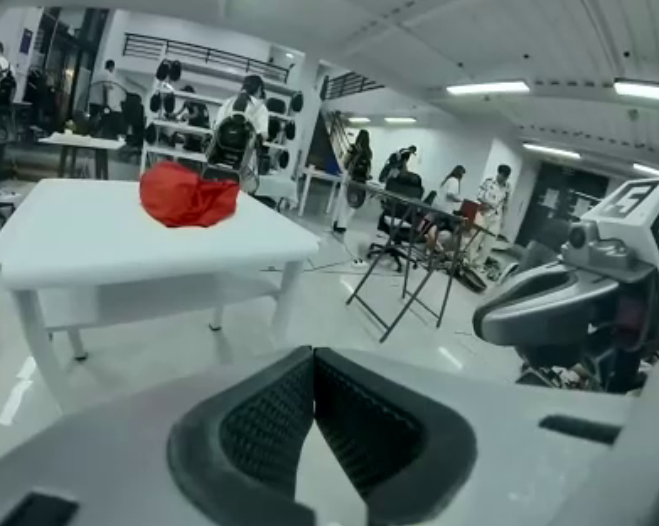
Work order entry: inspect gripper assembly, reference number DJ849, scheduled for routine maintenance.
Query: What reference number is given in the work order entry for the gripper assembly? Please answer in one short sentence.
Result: The reference number is DJ849.
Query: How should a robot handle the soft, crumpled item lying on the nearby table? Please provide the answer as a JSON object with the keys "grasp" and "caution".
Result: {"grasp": "Pinch a raised fold gently and lift straight up", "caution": "Avoid dragging the fabric or letting it snag on the table edge"}
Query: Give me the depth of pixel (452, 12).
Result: Its depth is about 172 centimeters.
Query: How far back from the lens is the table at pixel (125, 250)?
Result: The camera is 41 centimeters from the table at pixel (125, 250).
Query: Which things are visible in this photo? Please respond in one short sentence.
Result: The photo shows tables, a crumpled cloth, several people, a chair, shelving, ceiling lights and a gripper.
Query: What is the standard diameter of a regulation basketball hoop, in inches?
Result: 18 inches
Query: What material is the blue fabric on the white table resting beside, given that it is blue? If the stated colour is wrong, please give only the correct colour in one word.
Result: Red
